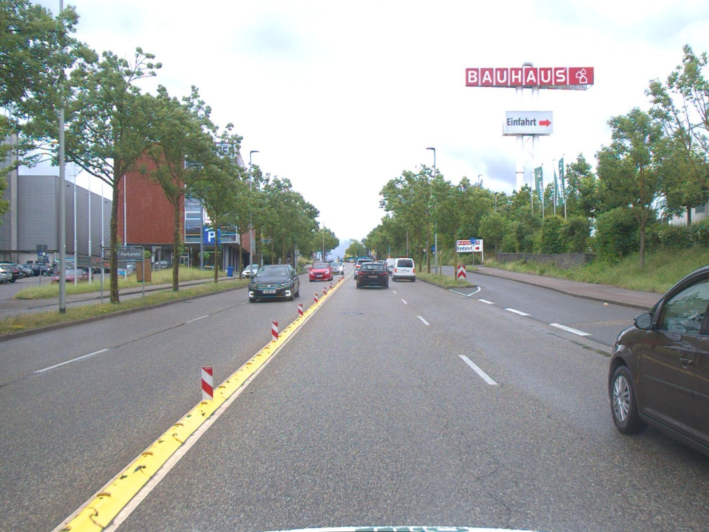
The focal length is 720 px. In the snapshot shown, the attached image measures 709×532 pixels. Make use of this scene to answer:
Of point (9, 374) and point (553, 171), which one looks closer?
point (9, 374)

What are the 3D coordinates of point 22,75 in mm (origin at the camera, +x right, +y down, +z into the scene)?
(-6595, -3610, 14396)

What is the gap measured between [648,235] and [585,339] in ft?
68.6

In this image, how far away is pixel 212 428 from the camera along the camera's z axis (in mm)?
7240

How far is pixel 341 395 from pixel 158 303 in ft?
73.9

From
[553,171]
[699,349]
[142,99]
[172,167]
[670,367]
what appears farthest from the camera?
[553,171]

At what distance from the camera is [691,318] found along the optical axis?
5367 mm

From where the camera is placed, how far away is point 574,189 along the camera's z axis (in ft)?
187

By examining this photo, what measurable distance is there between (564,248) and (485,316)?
39657mm

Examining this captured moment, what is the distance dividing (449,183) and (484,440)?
162 ft

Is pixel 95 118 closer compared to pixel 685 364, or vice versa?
pixel 685 364

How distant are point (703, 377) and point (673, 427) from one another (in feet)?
2.15

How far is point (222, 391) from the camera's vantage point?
7899 mm

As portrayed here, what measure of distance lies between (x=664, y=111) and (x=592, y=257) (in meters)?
22.4

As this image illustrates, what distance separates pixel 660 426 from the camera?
595 centimetres

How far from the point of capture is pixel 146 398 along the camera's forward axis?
8.51 metres

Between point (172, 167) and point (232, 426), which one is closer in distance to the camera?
point (232, 426)

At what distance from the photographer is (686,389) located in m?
5.56

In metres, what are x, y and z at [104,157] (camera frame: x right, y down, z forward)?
(-8.44, -3.50, 24.44)

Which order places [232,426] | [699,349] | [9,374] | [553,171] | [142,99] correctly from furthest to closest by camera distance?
[553,171], [142,99], [9,374], [232,426], [699,349]

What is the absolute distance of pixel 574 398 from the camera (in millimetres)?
8342

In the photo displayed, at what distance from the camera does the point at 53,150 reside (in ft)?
86.4

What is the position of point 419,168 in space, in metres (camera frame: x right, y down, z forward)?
(5.96, -8.46, 64.89)
